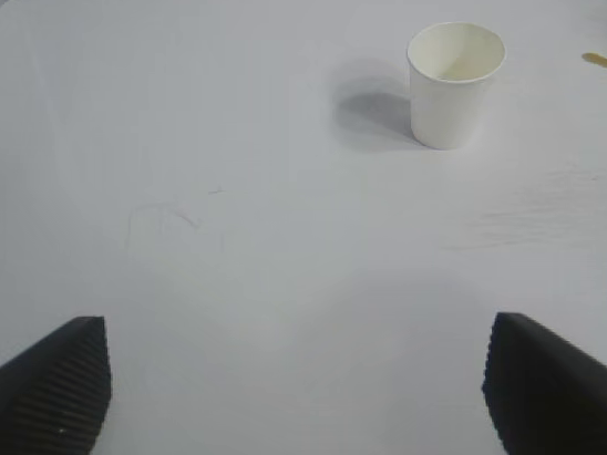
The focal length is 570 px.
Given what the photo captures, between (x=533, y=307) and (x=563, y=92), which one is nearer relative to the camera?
(x=533, y=307)

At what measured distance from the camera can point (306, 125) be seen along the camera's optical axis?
512 mm

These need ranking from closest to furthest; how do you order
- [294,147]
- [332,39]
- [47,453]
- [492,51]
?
[47,453] → [492,51] → [294,147] → [332,39]

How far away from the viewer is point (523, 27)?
57.1 centimetres

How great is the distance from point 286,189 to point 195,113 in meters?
0.131

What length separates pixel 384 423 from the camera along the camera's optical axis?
0.351 metres

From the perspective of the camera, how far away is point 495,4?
0.597m

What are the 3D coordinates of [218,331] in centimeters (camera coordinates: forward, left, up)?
(39.7, 5.9, -7.2)

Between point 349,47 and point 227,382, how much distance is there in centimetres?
35.9

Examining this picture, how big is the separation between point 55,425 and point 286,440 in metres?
0.273

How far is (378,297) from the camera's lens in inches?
15.85

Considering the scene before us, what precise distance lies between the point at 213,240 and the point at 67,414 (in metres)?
0.345

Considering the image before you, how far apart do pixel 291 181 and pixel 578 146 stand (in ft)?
0.781

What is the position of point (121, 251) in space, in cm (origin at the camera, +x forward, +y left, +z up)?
(44.4, 14.1, -1.9)

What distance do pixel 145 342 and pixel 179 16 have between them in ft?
1.274

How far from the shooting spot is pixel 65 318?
0.413 meters

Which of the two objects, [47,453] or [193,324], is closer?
[47,453]

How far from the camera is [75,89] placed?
0.565m

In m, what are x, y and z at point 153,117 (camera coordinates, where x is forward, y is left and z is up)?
(0.533, 0.140, 0.103)

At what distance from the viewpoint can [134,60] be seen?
1.924 ft

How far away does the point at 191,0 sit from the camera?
0.643 metres

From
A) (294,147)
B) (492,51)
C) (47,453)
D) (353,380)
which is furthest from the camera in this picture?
(294,147)

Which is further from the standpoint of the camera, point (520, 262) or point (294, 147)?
point (294, 147)
